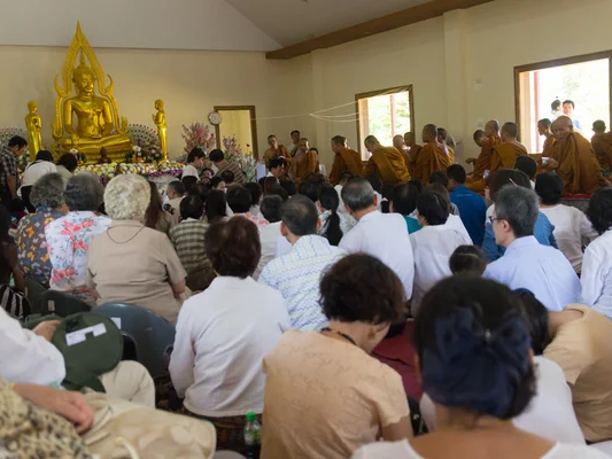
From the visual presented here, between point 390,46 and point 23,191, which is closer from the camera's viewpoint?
point 23,191

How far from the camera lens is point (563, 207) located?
4321mm

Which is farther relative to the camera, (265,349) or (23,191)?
(23,191)

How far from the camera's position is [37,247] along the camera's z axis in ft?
12.1

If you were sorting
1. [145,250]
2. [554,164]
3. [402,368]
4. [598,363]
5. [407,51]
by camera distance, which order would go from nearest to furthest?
[598,363], [145,250], [402,368], [554,164], [407,51]

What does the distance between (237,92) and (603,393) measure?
1199 centimetres

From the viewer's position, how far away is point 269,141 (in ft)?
42.2

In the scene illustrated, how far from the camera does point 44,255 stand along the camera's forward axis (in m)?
3.68

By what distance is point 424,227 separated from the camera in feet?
13.4

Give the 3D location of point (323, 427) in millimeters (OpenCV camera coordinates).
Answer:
(41, 475, 1622)

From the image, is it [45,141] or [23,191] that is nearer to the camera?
[23,191]

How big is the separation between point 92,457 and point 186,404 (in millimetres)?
1153

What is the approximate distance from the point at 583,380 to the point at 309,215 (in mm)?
1537

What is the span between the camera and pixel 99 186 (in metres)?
3.62

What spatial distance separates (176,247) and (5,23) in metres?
8.74

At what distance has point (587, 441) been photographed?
2137mm

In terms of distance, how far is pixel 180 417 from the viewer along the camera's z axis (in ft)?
4.74

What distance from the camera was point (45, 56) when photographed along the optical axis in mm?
11528

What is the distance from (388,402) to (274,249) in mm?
2568

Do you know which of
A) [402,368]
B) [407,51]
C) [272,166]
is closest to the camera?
[402,368]

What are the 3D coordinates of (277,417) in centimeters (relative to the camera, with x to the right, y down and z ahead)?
(-7, 47, 170)

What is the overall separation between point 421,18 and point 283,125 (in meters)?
4.26

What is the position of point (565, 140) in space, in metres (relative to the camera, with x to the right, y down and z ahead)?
(2.84, -0.98, 7.42)
